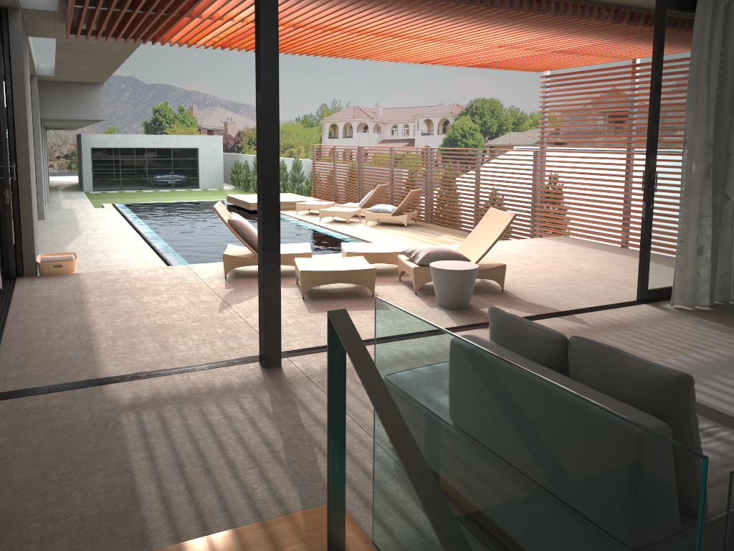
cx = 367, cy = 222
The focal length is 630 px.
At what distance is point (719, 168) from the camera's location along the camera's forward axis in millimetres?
5972

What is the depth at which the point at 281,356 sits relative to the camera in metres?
4.38

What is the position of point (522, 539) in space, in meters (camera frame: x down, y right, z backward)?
(0.82, 0.40, -1.64)

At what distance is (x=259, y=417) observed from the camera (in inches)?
141

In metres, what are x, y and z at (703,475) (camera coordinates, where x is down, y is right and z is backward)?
(0.47, 0.62, -1.17)

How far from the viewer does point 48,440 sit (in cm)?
327

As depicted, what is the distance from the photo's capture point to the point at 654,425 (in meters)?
1.83

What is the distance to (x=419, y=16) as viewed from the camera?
20.7ft

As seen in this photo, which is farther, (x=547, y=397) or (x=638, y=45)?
(x=638, y=45)

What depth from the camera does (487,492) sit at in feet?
5.80

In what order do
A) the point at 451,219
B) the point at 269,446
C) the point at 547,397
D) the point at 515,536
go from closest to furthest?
the point at 547,397 < the point at 515,536 < the point at 269,446 < the point at 451,219

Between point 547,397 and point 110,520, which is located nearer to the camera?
point 547,397

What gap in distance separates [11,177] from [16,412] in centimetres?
413

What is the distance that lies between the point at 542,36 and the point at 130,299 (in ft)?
17.5

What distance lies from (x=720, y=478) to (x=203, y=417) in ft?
8.37

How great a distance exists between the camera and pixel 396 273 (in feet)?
24.9

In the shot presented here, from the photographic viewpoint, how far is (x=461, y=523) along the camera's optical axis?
1897mm

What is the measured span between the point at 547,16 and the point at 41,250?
29.2 ft

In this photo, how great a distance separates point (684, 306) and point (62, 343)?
18.2 feet

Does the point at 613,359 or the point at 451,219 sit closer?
the point at 613,359

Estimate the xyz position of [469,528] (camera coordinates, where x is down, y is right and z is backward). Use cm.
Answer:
(90, 30, -186)

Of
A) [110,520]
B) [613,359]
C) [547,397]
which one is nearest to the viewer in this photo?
[547,397]

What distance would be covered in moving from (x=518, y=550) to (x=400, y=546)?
0.72 m
